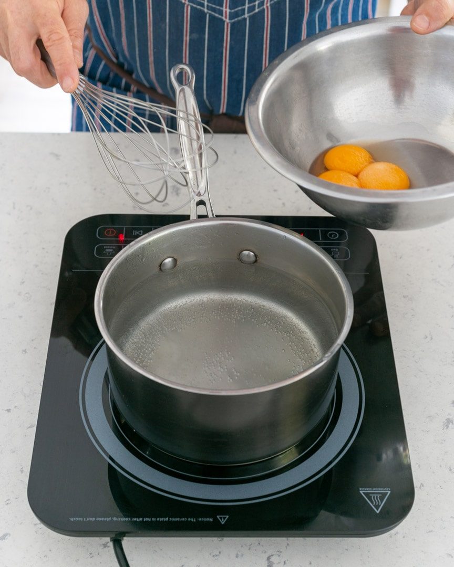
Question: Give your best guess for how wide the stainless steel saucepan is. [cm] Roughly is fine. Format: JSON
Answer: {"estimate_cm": 18}

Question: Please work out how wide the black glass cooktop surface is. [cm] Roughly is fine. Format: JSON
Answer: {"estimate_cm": 25}

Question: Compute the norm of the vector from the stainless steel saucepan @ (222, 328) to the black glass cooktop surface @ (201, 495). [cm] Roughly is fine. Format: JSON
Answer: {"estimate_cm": 15}

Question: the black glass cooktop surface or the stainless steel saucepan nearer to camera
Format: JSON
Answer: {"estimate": "black glass cooktop surface"}

